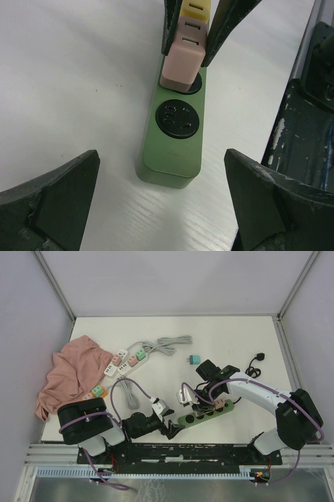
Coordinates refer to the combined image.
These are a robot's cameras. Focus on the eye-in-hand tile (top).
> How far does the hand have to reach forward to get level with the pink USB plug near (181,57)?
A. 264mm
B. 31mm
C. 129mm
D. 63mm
D.
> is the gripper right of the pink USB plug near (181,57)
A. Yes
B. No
B.
